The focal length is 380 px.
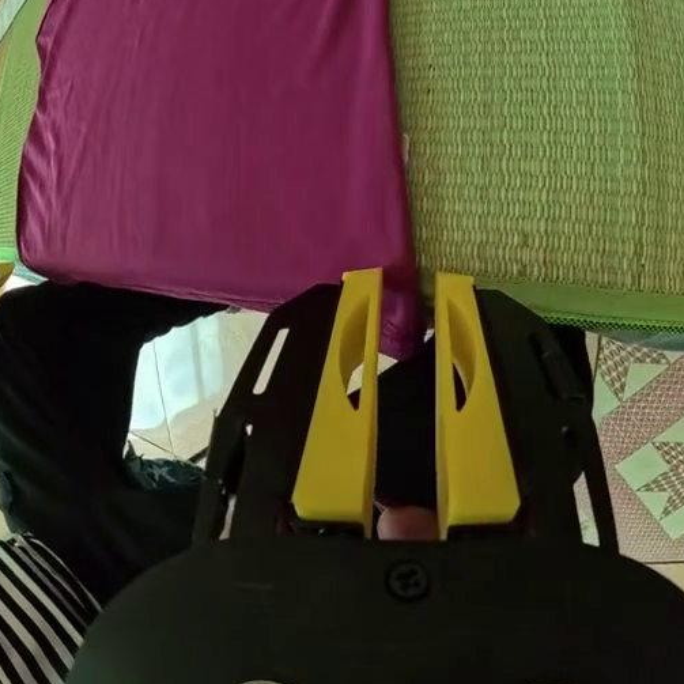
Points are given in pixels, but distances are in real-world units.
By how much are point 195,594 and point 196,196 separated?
286 mm

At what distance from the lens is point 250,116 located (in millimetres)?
243

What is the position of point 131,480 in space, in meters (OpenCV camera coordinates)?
(-0.280, 0.185, 0.458)

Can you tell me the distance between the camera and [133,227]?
317 millimetres

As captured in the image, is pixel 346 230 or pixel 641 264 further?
pixel 346 230

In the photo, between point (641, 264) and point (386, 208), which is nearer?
point (641, 264)

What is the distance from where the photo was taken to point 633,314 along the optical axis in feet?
0.54

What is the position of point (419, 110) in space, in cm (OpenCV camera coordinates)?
(4.3, -13.7, 19.7)

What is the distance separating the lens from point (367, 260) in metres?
0.22

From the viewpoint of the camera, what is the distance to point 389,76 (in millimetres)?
195

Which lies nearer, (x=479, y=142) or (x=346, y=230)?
(x=479, y=142)

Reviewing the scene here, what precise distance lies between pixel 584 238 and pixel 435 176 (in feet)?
0.30

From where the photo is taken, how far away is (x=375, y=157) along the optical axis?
210 millimetres

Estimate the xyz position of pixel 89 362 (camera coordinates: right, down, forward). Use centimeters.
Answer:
(-35.2, 3.8, 47.8)

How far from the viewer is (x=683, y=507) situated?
0.68m

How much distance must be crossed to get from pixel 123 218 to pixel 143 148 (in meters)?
0.07

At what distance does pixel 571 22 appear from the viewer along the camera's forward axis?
141mm

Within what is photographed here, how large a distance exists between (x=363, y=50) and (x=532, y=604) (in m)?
0.27

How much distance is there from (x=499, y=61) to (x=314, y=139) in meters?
0.13

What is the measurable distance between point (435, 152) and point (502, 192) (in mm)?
46

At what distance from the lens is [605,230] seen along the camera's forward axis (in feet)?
0.53
